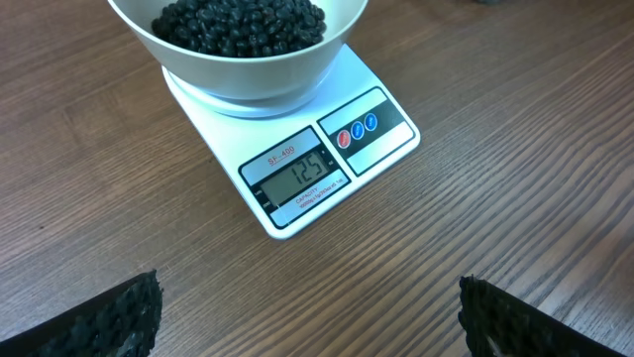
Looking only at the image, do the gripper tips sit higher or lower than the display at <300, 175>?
lower

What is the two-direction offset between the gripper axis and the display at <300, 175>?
left: 13 mm and down: 31 mm

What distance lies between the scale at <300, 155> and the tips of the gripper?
160 mm

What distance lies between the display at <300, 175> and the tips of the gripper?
151 mm

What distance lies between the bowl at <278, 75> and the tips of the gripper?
135 mm

